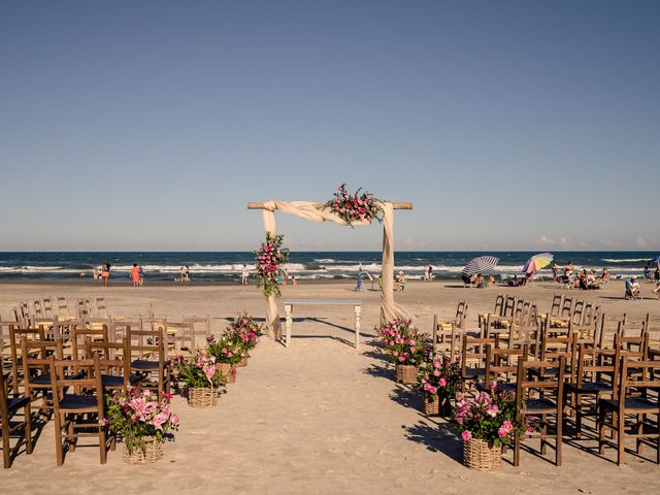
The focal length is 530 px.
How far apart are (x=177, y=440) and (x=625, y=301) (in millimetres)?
22557

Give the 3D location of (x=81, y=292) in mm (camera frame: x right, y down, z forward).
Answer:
(-13302, 2406, 28344)

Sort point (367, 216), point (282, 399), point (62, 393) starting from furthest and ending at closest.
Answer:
point (367, 216) > point (282, 399) > point (62, 393)

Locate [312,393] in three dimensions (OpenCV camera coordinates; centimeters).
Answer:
(-28, 239, 866)

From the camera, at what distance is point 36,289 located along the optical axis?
3028 cm

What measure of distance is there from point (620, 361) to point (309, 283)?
3159 centimetres

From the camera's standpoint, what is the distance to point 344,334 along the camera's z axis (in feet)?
47.2

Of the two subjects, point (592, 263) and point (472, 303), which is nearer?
point (472, 303)

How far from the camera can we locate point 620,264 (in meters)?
72.8

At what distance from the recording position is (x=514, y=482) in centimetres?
536

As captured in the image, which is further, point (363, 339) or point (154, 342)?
point (363, 339)

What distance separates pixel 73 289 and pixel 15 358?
2624 centimetres

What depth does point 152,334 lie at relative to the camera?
746 cm

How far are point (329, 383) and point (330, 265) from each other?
58.4 m

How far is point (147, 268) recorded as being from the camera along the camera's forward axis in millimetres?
60625

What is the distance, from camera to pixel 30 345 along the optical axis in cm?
626

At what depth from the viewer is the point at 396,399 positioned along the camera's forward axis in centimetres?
837

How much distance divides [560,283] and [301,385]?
2964 centimetres

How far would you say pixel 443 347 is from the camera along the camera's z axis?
1052cm

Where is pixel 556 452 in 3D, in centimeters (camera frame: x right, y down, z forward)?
(248, 225, 580)

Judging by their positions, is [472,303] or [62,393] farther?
[472,303]

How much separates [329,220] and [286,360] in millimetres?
3658

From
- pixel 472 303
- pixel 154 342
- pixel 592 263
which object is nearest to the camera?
pixel 154 342
